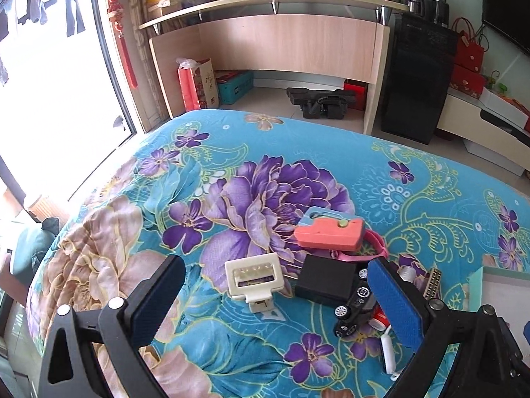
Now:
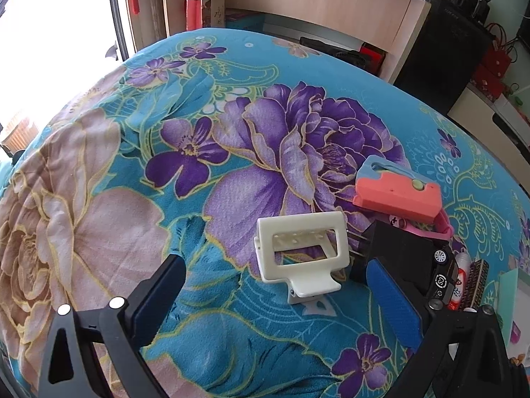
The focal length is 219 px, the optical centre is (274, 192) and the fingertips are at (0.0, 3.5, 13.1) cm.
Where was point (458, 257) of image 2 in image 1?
[402, 270]
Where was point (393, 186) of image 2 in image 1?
[320, 229]
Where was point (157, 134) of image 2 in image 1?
[167, 214]
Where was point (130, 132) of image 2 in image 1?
[149, 213]
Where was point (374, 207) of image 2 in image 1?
[310, 245]
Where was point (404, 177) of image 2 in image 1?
[333, 219]
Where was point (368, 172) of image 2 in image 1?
[306, 220]
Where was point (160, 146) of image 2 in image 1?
[169, 222]
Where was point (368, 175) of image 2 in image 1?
[305, 223]
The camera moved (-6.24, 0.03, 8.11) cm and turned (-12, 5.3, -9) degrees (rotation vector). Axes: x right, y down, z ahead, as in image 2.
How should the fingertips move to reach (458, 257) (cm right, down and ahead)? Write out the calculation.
Match in image 1: (402, 270)
Lens distortion: too large to triangulate
Depth by eye: about 14.1 cm
Right of the camera: about 16.7 cm
Down from the camera: about 5.9 cm
Offset = (right, down, depth) - fingertips = (16.7, 5.9, 14.1) - (0.0, 3.5, 13.1) = (16.7, 2.4, 1.0) cm
Between the fingers? no
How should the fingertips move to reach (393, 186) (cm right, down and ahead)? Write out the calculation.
Match in image 1: (320, 229)
Lens distortion: too large to triangulate
Depth by eye: about 14.3 cm
Right of the camera: about 8.6 cm
Down from the camera: about -0.4 cm
Offset = (right, down, depth) - fingertips = (8.6, -0.4, 14.3) - (0.0, 3.5, 13.1) = (8.6, -3.9, 1.2) cm
Between the fingers? no
